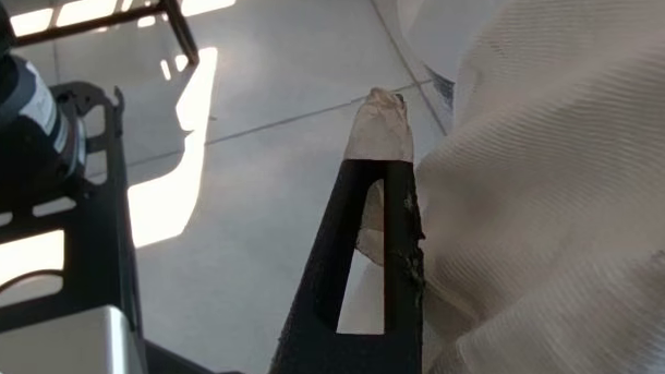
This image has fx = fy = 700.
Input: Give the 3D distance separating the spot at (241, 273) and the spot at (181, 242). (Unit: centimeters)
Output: 10.6
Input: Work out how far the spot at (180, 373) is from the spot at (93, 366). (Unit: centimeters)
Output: 28.2
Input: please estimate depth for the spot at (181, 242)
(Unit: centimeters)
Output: 104.1
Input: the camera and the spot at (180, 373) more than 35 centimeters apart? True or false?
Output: True
